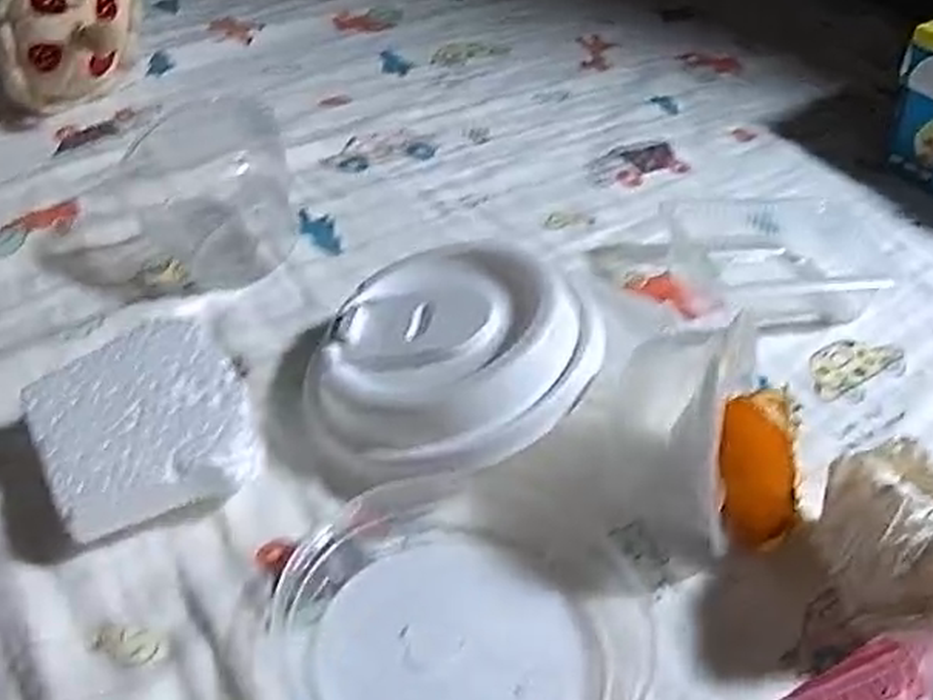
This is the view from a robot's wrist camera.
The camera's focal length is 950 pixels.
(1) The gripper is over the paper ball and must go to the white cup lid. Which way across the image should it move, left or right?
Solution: right
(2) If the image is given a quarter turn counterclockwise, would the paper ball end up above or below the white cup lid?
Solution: below
